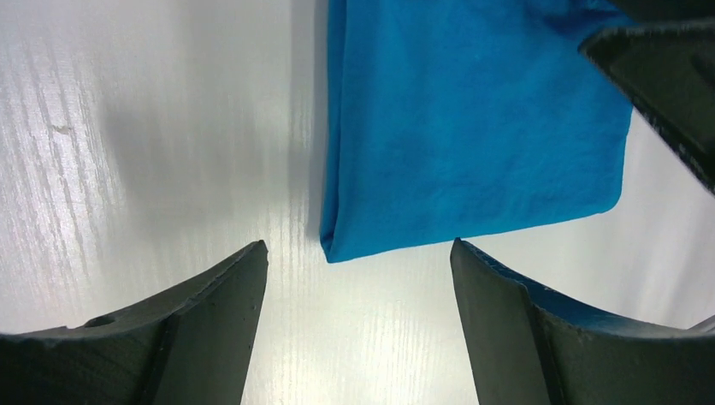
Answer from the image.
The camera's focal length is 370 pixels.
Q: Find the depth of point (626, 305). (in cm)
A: ~39.2 cm.
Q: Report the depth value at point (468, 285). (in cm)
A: ~12.4 cm.
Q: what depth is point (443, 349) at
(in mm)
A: ~267 mm.
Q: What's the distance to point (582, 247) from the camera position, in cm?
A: ~31.2 cm.
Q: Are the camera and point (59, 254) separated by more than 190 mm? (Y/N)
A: N.
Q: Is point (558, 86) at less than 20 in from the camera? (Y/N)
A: Y.
